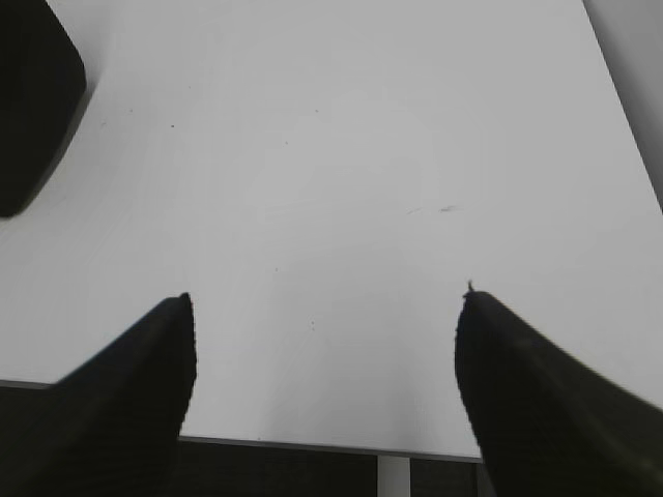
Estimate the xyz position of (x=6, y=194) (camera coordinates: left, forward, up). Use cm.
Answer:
(22.9, 35.9, 2.5)

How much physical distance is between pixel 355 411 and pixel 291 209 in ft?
0.529

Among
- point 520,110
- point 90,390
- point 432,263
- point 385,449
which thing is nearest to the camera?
point 90,390

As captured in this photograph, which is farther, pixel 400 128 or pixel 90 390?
pixel 400 128

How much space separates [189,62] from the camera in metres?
0.486

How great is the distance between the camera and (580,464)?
6.9 cm

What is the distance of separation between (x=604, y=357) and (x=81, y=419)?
0.357m

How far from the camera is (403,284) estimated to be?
37.2cm

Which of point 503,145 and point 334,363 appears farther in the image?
point 503,145

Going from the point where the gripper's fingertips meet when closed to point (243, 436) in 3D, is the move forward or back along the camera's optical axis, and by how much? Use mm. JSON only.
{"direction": "forward", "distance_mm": 192}

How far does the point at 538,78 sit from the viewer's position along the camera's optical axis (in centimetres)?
49.4

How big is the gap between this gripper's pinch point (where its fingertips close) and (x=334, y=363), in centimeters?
22.7

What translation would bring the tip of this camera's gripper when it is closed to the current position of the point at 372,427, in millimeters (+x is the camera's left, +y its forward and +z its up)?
(-25, 198, -98)

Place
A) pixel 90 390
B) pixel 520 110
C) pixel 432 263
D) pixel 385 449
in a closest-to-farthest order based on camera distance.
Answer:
pixel 90 390 < pixel 385 449 < pixel 432 263 < pixel 520 110

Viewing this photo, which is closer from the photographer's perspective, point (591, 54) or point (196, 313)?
point (196, 313)

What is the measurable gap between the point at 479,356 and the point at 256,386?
9.77 inches

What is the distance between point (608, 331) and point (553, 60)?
0.284 m

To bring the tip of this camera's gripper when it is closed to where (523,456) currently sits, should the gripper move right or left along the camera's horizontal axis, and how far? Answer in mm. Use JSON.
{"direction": "right", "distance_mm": 34}

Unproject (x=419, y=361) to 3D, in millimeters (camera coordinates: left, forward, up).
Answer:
(-57, 342, -89)

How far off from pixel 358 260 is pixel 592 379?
299 mm

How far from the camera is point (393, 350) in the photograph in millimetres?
345

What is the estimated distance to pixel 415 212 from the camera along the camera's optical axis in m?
0.406

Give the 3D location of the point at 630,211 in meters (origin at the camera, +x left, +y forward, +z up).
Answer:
(-0.239, 0.413, 0.014)

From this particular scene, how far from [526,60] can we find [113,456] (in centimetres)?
52.5

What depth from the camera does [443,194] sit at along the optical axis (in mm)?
416

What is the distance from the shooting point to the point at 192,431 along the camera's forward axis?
1.029 feet

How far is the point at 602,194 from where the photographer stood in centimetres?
42.1
